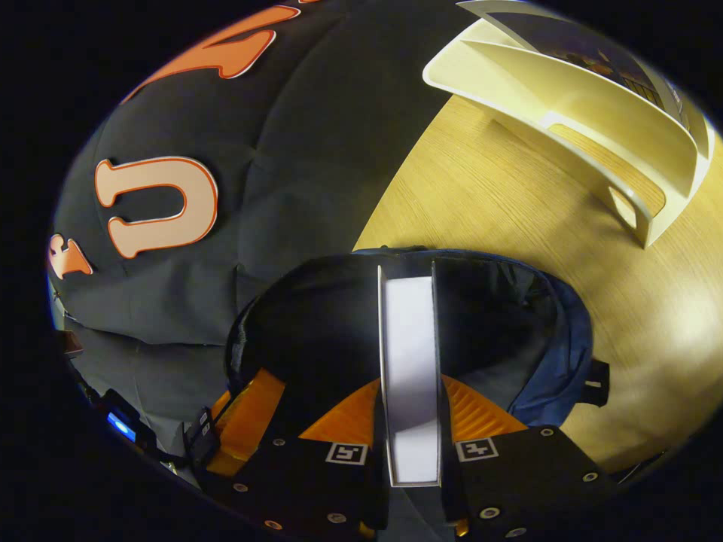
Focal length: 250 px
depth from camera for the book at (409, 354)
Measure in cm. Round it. 13 cm
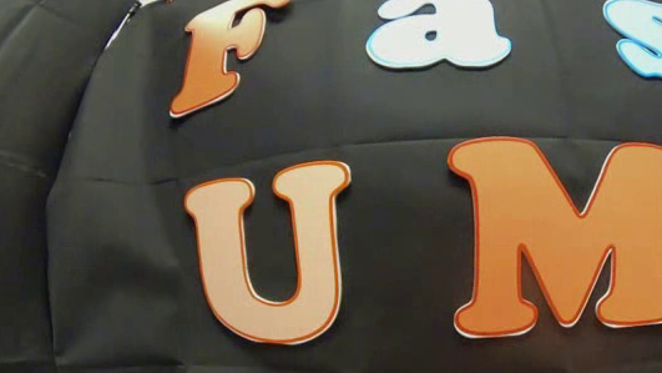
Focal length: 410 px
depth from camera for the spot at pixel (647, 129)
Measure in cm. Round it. 47 cm
